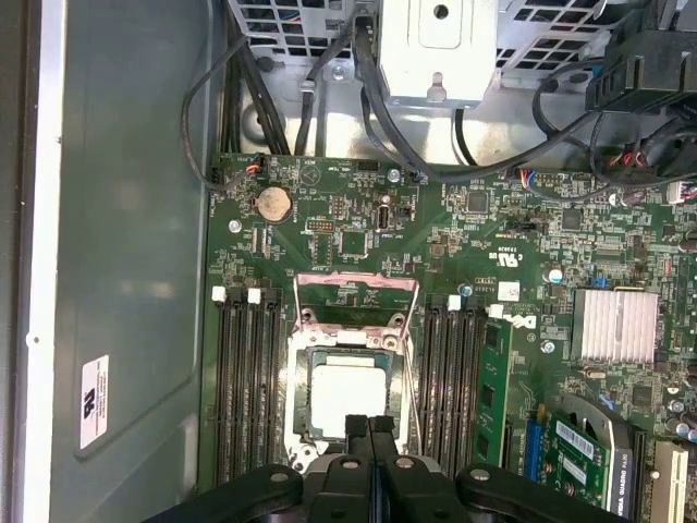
Operator: Checking: how far is the deep green circuit board at (x=359, y=233) from my camera right now?
A: 97 mm
B: 263 mm
C: 160 mm
D: 432 mm
Robot: B
Operator: Which is nearer to the camera, would you say: point (x=38, y=474) or point (x=584, y=137)?
A: point (x=38, y=474)
B: point (x=584, y=137)
Robot: A
Operator: Is point (x=500, y=403) in front of point (x=133, y=502), as seen from the camera?
A: Yes
B: No
Robot: B
Operator: How far does the camera sit from the small square cpu at (x=346, y=398)?
A: 120 mm
B: 552 mm
C: 257 mm
Robot: C
Operator: Which would the camera see as farther away: point (x=383, y=178) or point (x=315, y=487)?
A: point (x=315, y=487)
B: point (x=383, y=178)
Robot: B
Operator: From this vantage point, how far off is point (x=450, y=189)?
A: 161 mm
B: 263 mm
Robot: B
Operator: Straight-line distance, the small square cpu at (x=346, y=398) to point (x=383, y=178)?
A: 73 mm
B: 134 mm
C: 452 mm
D: 246 mm
Robot: B
